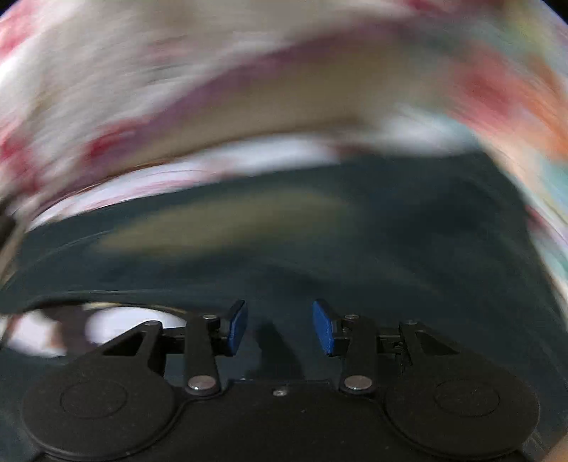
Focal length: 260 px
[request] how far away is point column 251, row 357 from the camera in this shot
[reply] 20.3 centimeters.
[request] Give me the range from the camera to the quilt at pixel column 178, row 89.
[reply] 35.0 centimeters.
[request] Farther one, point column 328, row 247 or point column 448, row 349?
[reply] Point column 328, row 247.
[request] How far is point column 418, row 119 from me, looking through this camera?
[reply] 36.6 centimeters.
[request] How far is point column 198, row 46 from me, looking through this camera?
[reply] 30.0 centimeters.
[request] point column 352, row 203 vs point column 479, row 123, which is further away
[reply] Point column 479, row 123.
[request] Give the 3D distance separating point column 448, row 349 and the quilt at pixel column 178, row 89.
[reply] 45.6 centimeters.
